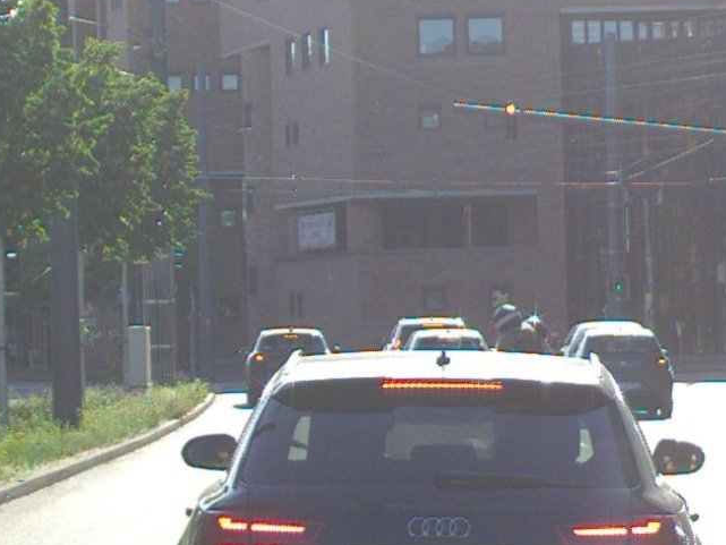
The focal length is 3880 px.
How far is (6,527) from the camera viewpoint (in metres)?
29.2

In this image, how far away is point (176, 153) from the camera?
56994mm

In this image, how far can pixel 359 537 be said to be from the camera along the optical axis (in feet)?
39.5

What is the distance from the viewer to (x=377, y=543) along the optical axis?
12089 millimetres

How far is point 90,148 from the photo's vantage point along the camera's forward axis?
151ft

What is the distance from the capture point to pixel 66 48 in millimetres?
45892

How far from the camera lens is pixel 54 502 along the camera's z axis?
32.8 m

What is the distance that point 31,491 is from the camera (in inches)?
1300
